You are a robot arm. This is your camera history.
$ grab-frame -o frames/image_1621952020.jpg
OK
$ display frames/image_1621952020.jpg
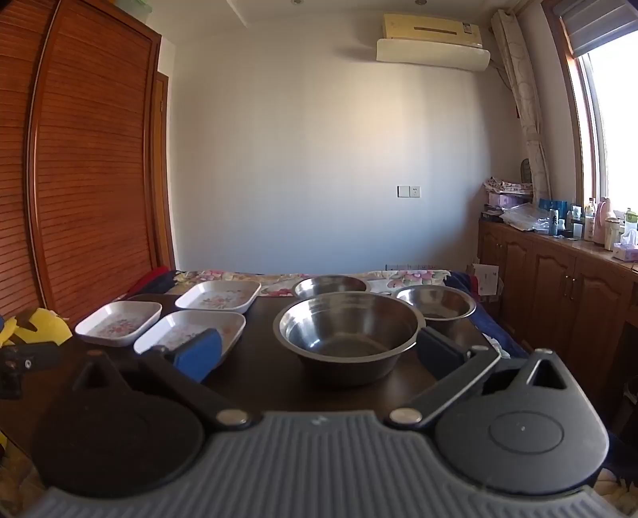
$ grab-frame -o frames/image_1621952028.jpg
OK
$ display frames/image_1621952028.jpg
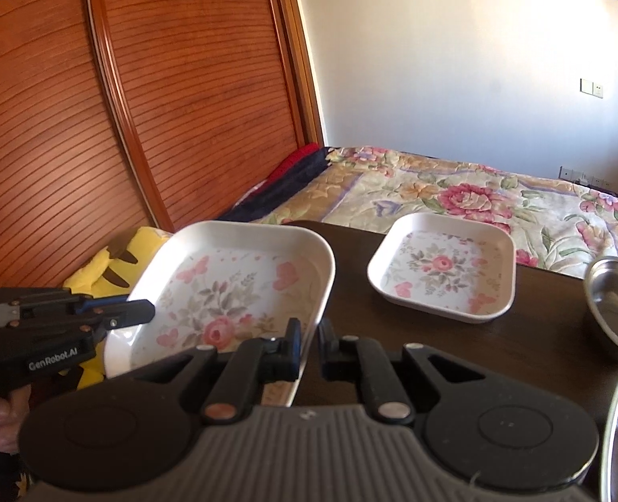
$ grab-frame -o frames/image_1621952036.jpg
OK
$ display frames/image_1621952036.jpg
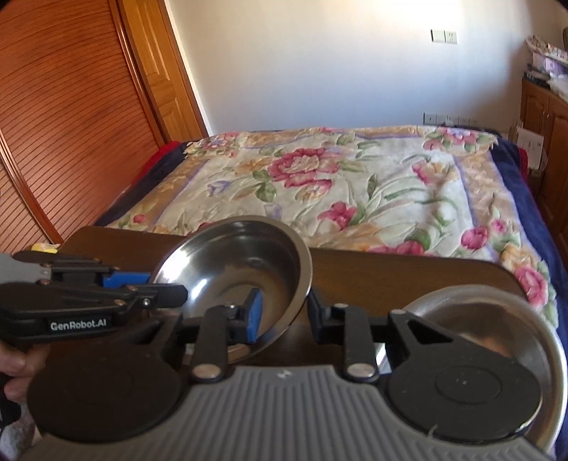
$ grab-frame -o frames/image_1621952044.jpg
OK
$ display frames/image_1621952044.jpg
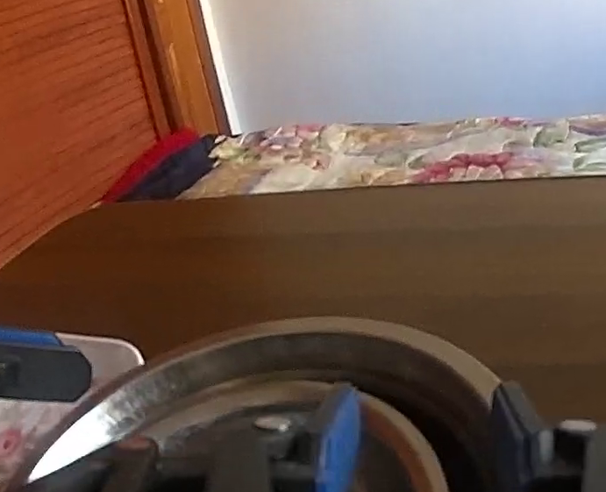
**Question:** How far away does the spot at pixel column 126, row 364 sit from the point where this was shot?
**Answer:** 0.31 m.

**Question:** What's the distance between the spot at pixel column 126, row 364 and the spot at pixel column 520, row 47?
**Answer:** 1.99 m.

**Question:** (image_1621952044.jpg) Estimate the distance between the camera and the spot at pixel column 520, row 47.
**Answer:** 1.99 m.

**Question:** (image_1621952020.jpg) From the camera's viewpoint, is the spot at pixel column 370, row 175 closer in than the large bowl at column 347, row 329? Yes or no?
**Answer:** No.

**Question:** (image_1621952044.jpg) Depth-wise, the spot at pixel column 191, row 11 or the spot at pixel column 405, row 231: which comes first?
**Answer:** The spot at pixel column 405, row 231.

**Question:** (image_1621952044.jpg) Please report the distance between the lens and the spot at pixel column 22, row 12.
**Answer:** 1.12 m.

